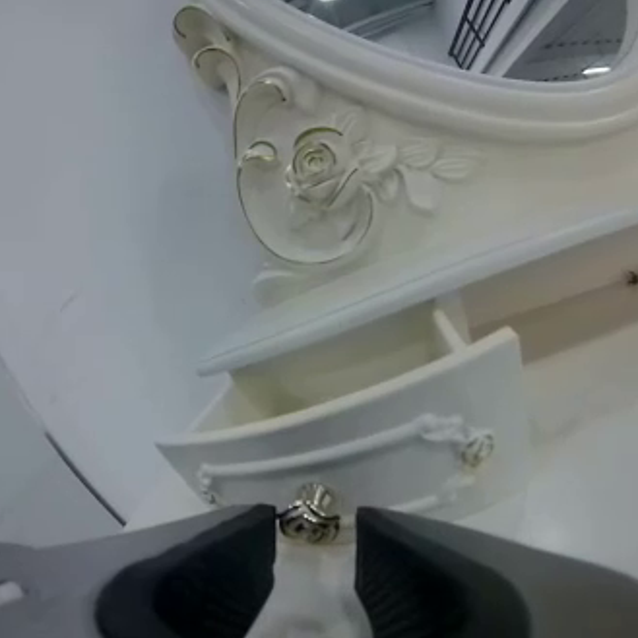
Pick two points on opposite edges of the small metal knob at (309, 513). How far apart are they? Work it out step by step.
Actual size ~ 2.4 cm
Endpoints: (309, 483), (309, 542)
Size in the image = 542 - 483 = 59 px
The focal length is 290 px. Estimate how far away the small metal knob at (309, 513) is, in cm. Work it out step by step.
Distance = focal length * actual size / size in the image = 290 * 2.4 / 59 = 11.8 cm
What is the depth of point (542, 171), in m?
0.185
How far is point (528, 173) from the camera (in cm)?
18.9
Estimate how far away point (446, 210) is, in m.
0.224
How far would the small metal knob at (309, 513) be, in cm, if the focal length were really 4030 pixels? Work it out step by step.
Distance = focal length * actual size / size in the image = 4030 * 2.4 / 59 = 163.9 cm
